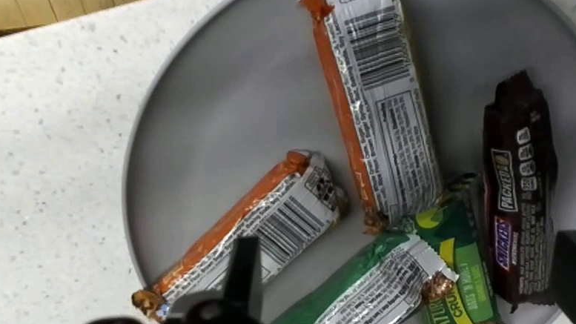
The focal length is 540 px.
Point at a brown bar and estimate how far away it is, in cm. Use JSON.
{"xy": [518, 193], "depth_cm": 27.2}
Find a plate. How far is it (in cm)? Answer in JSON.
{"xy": [242, 110], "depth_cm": 27.3}
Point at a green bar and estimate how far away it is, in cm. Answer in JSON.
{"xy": [361, 296], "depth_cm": 28.2}
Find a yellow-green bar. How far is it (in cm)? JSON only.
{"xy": [477, 289], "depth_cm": 29.3}
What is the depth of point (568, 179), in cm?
29.8
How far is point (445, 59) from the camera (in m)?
0.269
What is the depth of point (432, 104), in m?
0.278
